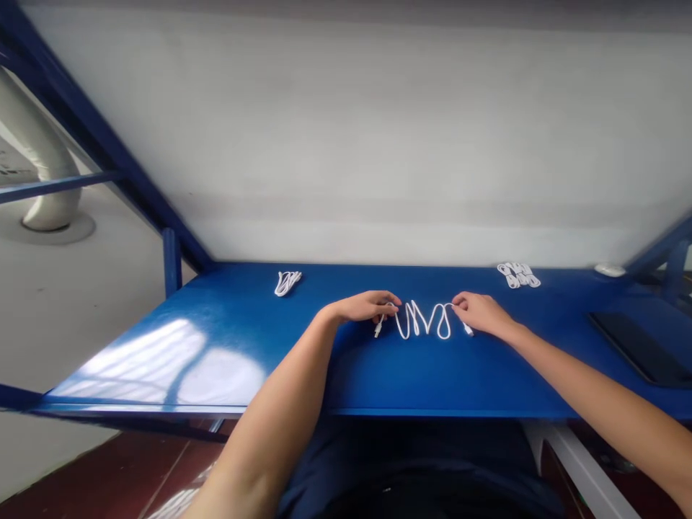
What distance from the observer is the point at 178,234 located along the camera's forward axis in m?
0.626

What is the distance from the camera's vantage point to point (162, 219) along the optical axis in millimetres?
596

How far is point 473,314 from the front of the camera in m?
0.374

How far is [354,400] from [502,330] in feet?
0.870

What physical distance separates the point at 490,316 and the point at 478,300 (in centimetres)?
4.2

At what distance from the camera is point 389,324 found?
42.1 cm

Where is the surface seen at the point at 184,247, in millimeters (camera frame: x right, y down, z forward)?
(-380, -37, 647)

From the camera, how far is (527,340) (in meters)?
0.308

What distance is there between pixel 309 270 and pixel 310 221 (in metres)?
0.173

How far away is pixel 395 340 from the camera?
0.400 metres

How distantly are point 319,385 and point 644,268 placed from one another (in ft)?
2.858

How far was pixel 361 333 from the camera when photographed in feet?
1.377

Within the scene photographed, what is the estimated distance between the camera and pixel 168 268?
0.646 metres

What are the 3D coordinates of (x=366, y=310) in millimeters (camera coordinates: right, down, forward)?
(35, 109, 376)

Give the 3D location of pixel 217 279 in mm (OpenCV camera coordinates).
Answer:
(-314, 66, 658)

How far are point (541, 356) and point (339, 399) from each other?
30.7 cm

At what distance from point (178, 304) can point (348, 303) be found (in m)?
0.411

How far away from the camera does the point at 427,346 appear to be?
15.08 inches
